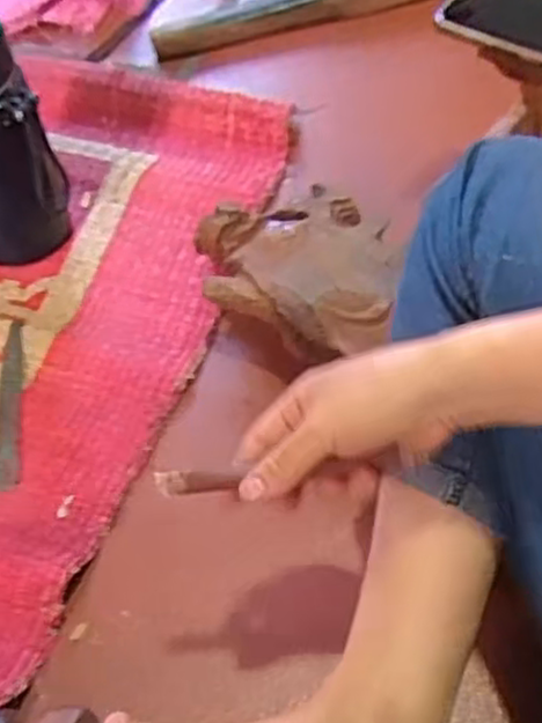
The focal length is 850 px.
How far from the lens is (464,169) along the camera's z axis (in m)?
0.526

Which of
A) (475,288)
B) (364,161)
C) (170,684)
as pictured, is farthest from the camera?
(364,161)

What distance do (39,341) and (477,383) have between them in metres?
0.459

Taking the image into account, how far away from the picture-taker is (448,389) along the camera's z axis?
1.335ft

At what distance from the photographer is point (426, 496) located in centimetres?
47.9

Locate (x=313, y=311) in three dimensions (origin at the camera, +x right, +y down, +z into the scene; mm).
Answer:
(32, -36, 652)

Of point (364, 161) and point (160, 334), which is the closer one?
point (160, 334)

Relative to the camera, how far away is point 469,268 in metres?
0.485

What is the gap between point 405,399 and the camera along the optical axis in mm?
411

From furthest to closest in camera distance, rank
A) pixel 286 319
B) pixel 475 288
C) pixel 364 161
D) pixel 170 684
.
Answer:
pixel 364 161, pixel 286 319, pixel 170 684, pixel 475 288

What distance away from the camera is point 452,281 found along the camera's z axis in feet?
1.611

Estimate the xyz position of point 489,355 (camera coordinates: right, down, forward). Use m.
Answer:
(0.103, -0.001, 0.404)

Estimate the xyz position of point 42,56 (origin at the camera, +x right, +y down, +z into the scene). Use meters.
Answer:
(-0.255, -0.335, 0.976)

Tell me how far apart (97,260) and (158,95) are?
212 millimetres

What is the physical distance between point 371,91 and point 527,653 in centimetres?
63.5

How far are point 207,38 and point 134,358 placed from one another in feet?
1.467

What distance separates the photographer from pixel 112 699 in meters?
0.549

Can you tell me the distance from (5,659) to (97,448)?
0.594ft

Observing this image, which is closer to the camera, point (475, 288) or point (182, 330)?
point (475, 288)

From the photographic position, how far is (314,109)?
0.938m

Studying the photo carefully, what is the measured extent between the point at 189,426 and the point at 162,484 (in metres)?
0.241

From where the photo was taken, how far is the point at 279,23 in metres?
1.010

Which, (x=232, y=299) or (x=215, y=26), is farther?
(x=215, y=26)
